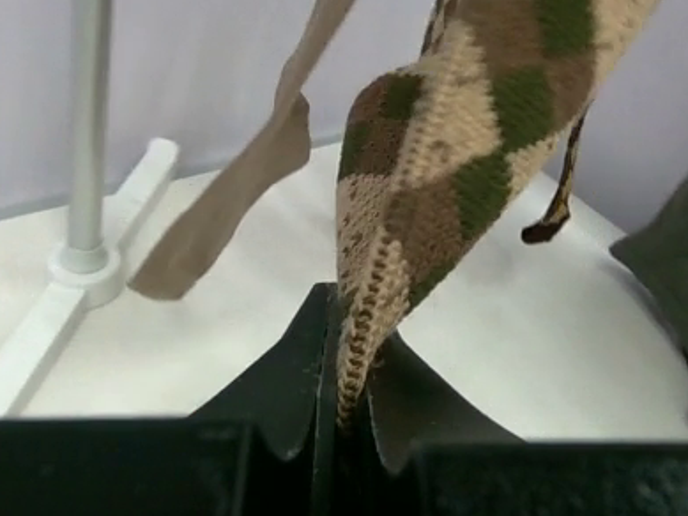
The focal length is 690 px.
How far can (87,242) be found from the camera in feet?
1.692

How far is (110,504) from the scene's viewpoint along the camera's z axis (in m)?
0.033

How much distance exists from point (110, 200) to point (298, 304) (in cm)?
19.2

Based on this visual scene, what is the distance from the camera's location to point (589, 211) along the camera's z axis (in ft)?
2.625

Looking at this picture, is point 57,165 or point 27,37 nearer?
point 27,37

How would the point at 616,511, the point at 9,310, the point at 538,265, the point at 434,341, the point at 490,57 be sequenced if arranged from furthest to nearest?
the point at 538,265 → the point at 434,341 → the point at 9,310 → the point at 490,57 → the point at 616,511

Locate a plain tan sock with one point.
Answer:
[234, 204]

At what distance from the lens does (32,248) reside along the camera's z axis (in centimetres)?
56.8

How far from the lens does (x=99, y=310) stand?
1.754ft

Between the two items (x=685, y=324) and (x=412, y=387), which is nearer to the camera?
(x=412, y=387)

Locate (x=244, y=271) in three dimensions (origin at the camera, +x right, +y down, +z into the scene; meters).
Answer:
(-0.086, 0.011, 0.603)

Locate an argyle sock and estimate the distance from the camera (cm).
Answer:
(508,89), 8.9 cm

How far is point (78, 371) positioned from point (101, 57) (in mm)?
219

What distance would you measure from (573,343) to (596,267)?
0.129 metres

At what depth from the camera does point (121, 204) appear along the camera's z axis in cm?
60.3

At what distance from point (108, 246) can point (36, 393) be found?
130 mm

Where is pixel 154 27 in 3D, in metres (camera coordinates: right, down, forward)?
(-0.166, -0.203, 0.592)

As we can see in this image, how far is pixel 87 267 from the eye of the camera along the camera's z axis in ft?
1.715

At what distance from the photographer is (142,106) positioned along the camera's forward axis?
63.7 centimetres
